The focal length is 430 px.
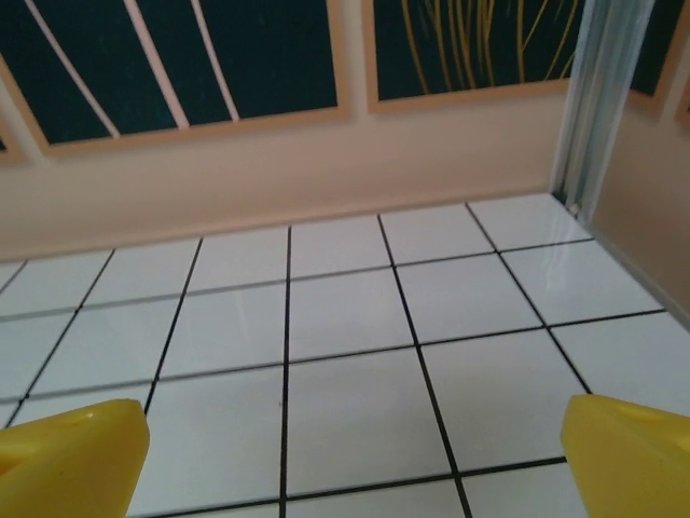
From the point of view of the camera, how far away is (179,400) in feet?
0.993

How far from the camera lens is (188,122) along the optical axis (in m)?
0.442

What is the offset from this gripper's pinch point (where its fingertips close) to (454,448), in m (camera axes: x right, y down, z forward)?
(0.064, 0.077, 0.162)

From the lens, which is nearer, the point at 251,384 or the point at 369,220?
the point at 251,384

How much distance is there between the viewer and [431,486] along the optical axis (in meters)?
0.239

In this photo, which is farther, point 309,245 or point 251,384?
point 309,245

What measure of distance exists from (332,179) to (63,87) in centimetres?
28.4

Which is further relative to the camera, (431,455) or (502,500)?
(431,455)

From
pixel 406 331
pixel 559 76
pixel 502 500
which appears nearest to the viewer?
pixel 502 500

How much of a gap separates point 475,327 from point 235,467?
0.650ft

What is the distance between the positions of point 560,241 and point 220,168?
14.23 inches

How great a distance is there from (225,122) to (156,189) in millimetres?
114

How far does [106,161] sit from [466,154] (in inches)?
15.77

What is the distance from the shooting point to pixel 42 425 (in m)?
0.077

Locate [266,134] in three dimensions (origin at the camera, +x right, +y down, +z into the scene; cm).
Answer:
(-8.4, -13.9, 45.7)

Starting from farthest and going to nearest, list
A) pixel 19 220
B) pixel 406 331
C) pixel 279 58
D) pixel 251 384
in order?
1. pixel 19 220
2. pixel 279 58
3. pixel 406 331
4. pixel 251 384

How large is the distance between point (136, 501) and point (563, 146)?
0.526m

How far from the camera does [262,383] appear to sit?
12.11 inches

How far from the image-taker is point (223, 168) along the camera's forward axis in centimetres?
47.3

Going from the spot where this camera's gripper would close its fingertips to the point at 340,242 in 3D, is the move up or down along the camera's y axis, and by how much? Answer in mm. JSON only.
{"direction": "up", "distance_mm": 56}

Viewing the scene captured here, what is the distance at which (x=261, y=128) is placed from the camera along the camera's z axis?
45.3cm

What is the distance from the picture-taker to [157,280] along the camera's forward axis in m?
0.421

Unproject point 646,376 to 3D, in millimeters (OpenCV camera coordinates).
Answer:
(201, 75, 281)

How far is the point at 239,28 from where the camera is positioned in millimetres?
398

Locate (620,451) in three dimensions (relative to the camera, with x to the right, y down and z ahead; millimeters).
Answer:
(49, 33, 75)

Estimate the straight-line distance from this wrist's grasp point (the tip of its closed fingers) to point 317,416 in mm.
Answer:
201

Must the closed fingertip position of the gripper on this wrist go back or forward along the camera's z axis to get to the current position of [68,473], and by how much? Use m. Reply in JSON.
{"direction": "back", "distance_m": 0.024}
